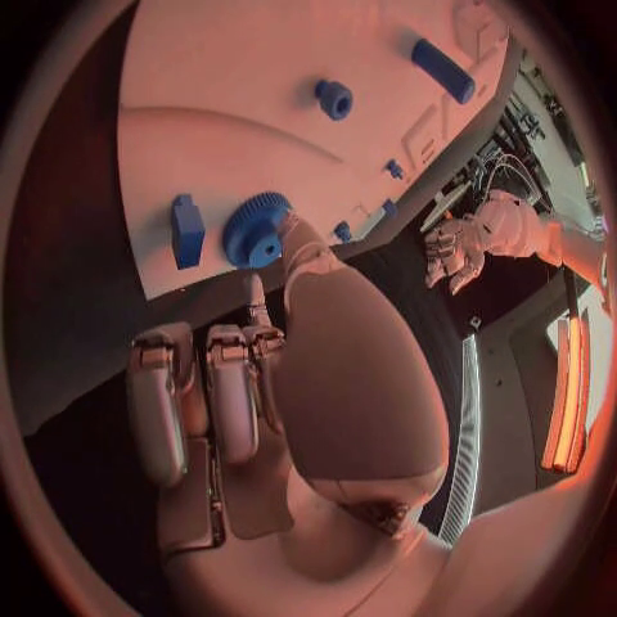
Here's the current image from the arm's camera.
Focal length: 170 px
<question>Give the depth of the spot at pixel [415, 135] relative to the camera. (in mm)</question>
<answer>I'd say 128 millimetres.</answer>
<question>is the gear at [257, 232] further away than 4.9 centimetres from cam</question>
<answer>Yes</answer>
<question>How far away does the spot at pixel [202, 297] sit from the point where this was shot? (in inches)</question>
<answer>Somewhere near 7.0 inches.</answer>
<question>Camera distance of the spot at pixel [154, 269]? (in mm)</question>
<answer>It's about 97 millimetres away.</answer>
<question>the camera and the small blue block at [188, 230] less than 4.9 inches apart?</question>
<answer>Yes</answer>
